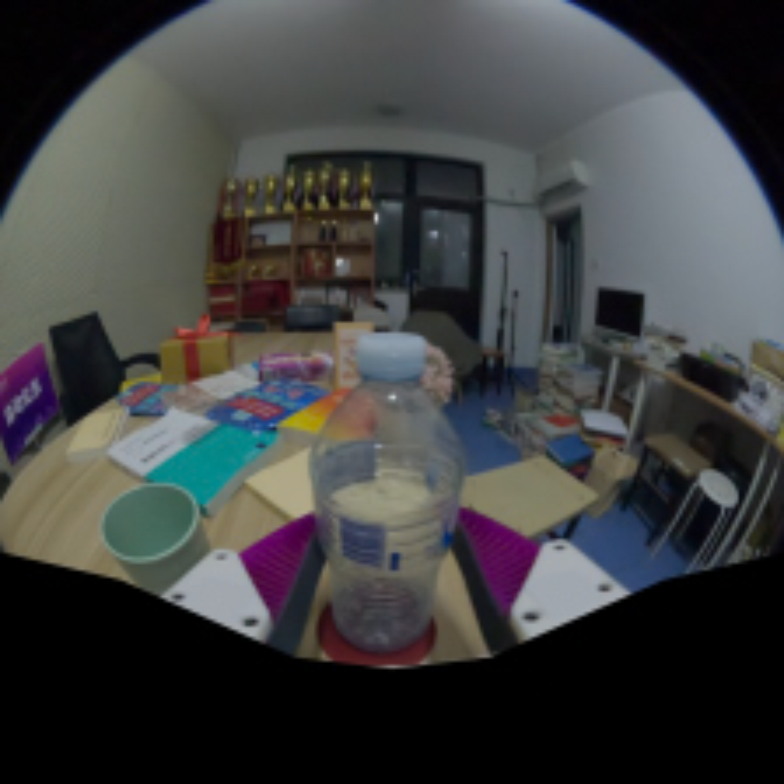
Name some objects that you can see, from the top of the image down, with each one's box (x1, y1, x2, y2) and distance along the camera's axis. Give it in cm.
- white air conditioner: [536, 161, 588, 200], 199.0 cm
- gold trophy: [220, 178, 242, 220], 255.0 cm
- black computer monitor: [595, 287, 644, 340], 194.7 cm
- black office chair: [284, 304, 343, 332], 225.8 cm
- gold gift box: [161, 336, 234, 385], 71.3 cm
- teal book: [147, 427, 276, 514], 35.2 cm

